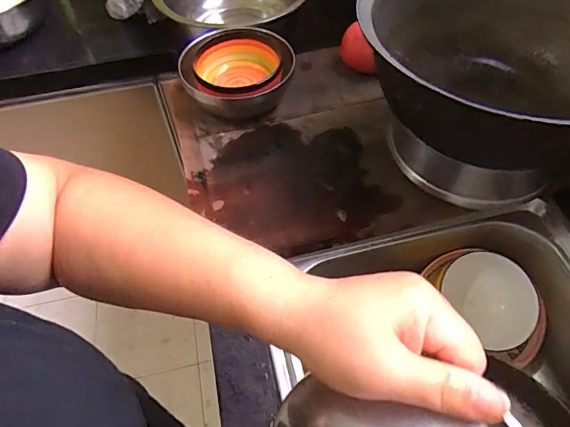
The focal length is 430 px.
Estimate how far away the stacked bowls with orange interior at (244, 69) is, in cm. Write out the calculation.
Endpoints: (177, 65), (296, 65)
Actual size: about 18.9 cm
Apparent size = 296 - 177 = 119 px
Distance = focal length * actual size / apparent size = 430 * 18.9 / 119 = 68.3 cm
